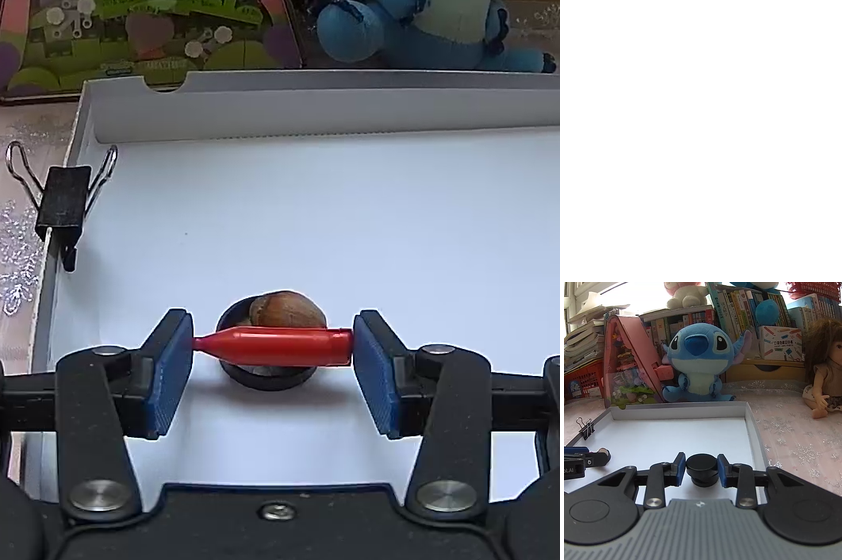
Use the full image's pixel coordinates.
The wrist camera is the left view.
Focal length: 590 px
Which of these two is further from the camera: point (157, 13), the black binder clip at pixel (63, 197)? Point (157, 13)
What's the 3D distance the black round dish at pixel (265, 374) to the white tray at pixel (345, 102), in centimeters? Roughly 15.8 centimeters
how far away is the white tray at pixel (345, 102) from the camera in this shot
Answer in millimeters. Roughly 279 millimeters
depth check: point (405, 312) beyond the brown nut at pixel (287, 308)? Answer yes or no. Yes
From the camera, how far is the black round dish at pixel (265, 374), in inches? Roughly 7.0 inches
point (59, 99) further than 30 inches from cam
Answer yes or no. No
